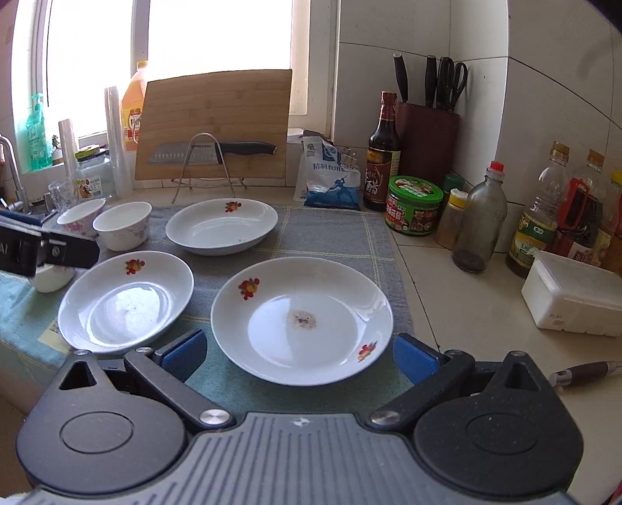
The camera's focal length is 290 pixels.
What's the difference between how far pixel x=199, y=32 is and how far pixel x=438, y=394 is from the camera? 51.7 centimetres.
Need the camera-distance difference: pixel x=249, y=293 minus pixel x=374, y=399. 10.0 centimetres.
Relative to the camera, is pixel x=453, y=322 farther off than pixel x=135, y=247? No.
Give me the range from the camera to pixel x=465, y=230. 39.6 centimetres.
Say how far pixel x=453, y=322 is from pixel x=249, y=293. 25.3 centimetres.
